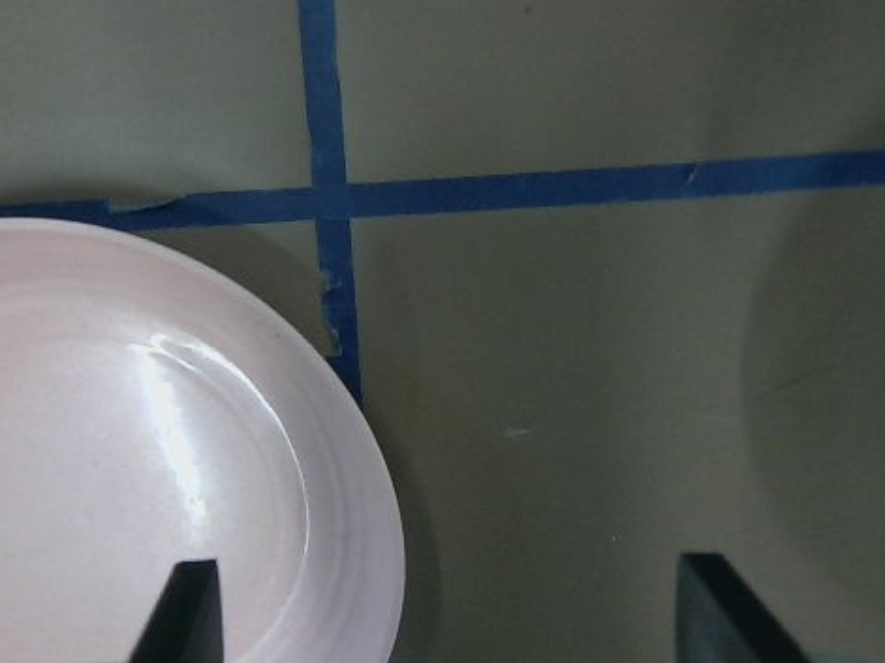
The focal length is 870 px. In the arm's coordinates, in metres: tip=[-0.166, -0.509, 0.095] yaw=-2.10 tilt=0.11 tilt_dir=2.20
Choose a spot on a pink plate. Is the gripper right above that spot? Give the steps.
Pink plate: pixel (31, 414)
Where the gripper would land: (435, 393)
Gap right in the picture: about -0.124 m
Gap up in the picture: about -0.004 m
Picture right, in the arm's axes = (cos(yaw), sin(yaw)) = (cos(-2.10), sin(-2.10)) = (-0.505, -0.863)
Picture up, in the arm's axes = (-sin(yaw), cos(yaw)) = (0.863, -0.505)
Move = gap right * picture right + gap up * picture up = -0.124 * (-0.505, -0.863) + (-0.004) * (0.863, -0.505) = (0.059, 0.109) m
New position = tip + move = (-0.166, -0.509) + (0.059, 0.109) = (-0.107, -0.400) m
Length of the move = sqrt(0.059^2 + 0.109^2) = 0.124 m
Lined up (within 0.02 m)? 0.124 >= 0.02, so no
